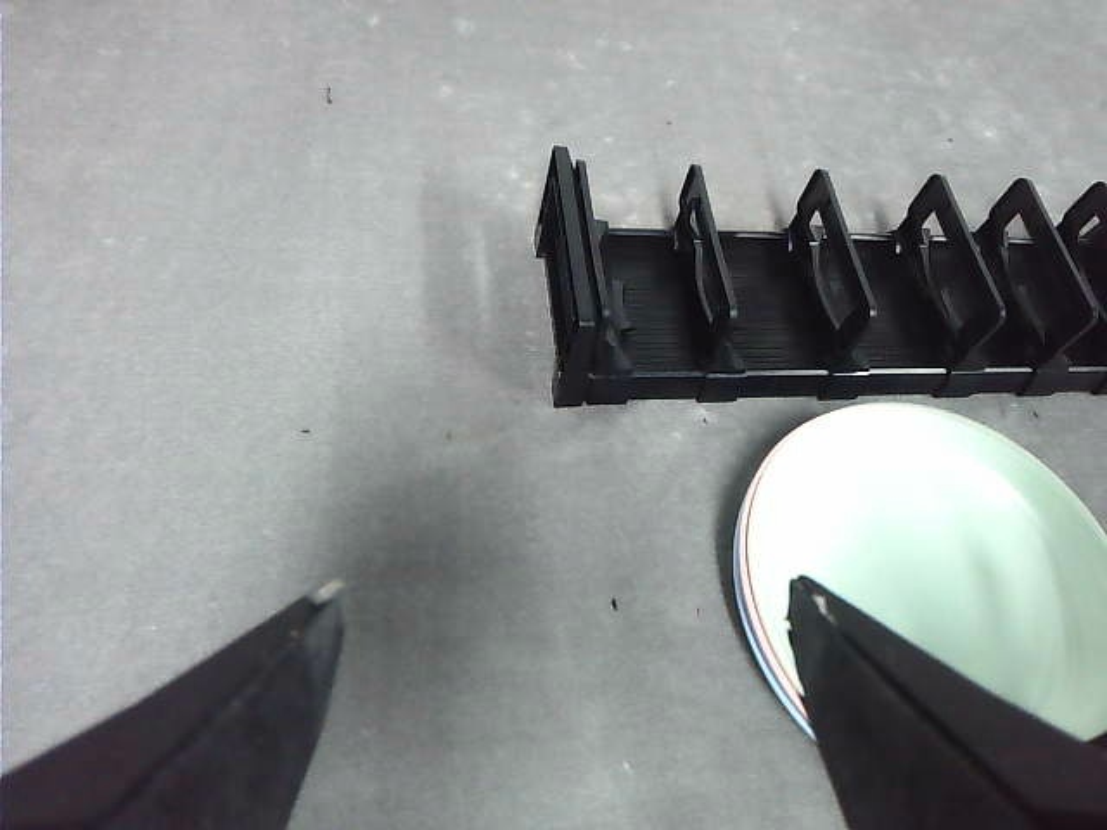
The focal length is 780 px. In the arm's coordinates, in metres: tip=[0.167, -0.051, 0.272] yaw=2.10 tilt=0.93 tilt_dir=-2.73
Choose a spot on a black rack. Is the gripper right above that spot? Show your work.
Black rack: at (701, 312)
Spot straight below the gripper: (478, 803)
Offset right in the image ≈ 0.111 m
Offset up in the image ≈ 0.254 m
Image right, in the arm's axes = (cos(yaw), sin(yaw)) = (cos(2.10), sin(2.10)) = (-0.505, 0.863)
Image up, in the arm's axes = (-sin(yaw), cos(yaw)) = (-0.863, -0.505)
Move = offset right × image right + offset up × image up = 0.111 × (-0.505, 0.863) + 0.254 × (-0.863, -0.505) = (-0.275, -0.032) m
Goal = tip + move = (0.167, -0.051) + (-0.275, -0.032) = (-0.108, -0.083) m
Distance to move = √((-0.275)² + (-0.032)²) = 0.277 m
Lined up (within 0.02 m)? 0.277 ≥ 0.02, so no
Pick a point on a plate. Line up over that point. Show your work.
Plate: at (905, 505)
Spot straight below the gripper: (478, 803)
Offset right in the image ≈ 0.224 m
Offset up in the image ≈ 0.148 m
Image right, in the arm's axes = (cos(yaw), sin(yaw)) = (cos(2.10), sin(2.10)) = (-0.505, 0.863)
Image up, in the arm's axes = (-sin(yaw), cos(yaw)) = (-0.863, -0.505)
Move = offset right × image right + offset up × image up = 0.224 × (-0.505, 0.863) + 0.148 × (-0.863, -0.505) = (-0.241, 0.119) m
Goal = tip + move = (0.167, -0.051) + (-0.241, 0.119) = (-0.074, 0.068) m
Distance to move = √((-0.241)² + 0.119²) = 0.269 m
Lined up before moving (within 0.02 m)? 0.269 ≥ 0.02, so no
